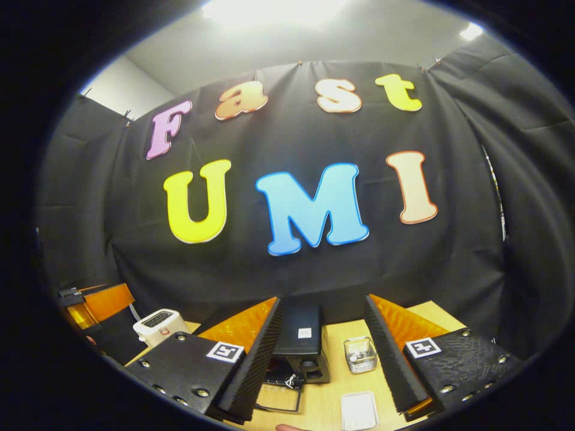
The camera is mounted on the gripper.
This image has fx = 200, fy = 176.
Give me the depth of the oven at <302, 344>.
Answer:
0.31 m
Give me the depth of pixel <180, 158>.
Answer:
0.69 m
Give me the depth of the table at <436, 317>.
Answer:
0.42 m
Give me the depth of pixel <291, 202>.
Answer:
0.64 m
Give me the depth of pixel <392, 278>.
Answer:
0.57 m
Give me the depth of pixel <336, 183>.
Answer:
0.63 m
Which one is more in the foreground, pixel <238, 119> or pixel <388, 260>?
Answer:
pixel <388, 260>
